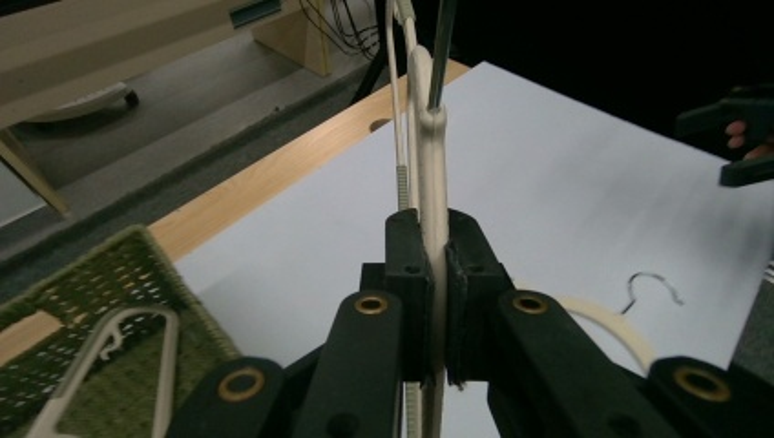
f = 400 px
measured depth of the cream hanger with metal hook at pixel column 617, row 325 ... 39.7 cm
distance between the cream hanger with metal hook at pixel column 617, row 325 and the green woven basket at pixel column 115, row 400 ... 48.0 cm
